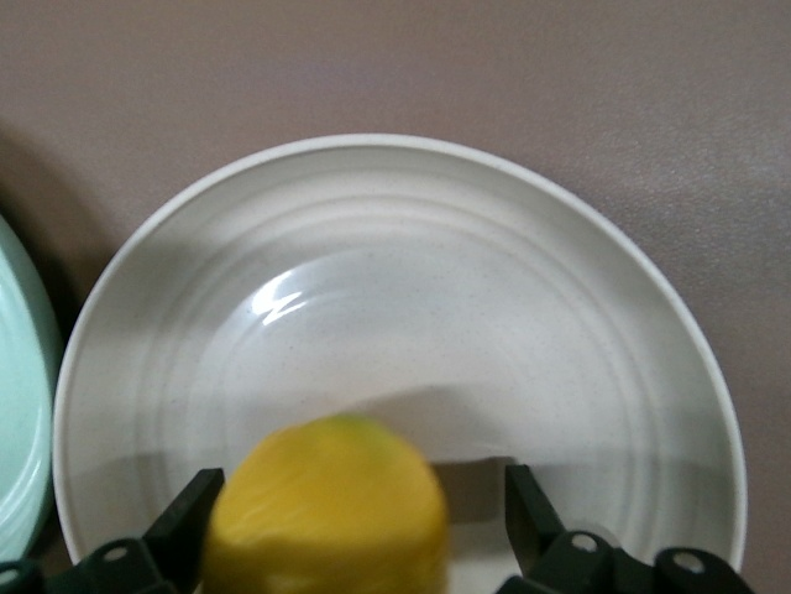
[request] How far away is the lemon near 328,509 from the hand's fingertips? Answer in a sentence.
[reply] The lemon near 328,509 sits 2.0 in from the gripper's fingertips.
